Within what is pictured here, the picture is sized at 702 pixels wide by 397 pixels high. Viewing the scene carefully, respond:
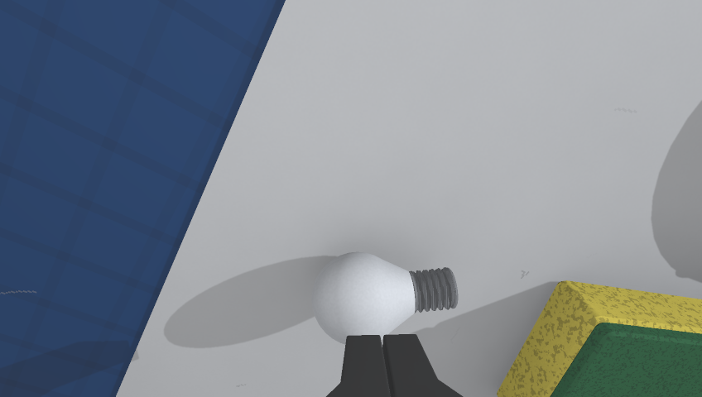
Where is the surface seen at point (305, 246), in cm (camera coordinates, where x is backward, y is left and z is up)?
(-13.2, 1.6, -1.7)

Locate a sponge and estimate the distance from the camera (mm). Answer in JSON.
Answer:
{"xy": [610, 346], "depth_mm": 126}

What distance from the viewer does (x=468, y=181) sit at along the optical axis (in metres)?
0.127

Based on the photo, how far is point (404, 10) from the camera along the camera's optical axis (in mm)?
103

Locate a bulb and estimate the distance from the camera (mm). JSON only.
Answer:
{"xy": [376, 295], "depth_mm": 112}

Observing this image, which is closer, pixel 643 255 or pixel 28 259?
pixel 28 259

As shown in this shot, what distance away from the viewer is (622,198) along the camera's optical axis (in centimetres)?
13.6

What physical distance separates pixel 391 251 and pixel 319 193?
3.5cm

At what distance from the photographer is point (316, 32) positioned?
0.103m

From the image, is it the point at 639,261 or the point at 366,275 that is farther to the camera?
the point at 639,261

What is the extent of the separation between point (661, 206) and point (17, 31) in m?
0.208

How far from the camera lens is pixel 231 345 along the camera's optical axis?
0.149m

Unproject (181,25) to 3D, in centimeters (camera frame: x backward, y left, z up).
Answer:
(-10.0, 4.5, 4.6)

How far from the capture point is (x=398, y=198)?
0.128 metres

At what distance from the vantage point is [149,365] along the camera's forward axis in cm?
14.9

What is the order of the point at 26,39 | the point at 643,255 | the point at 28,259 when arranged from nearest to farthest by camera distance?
the point at 26,39, the point at 28,259, the point at 643,255

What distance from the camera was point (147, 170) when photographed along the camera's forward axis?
117 millimetres

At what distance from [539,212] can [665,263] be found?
64mm

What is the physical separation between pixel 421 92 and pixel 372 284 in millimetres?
59
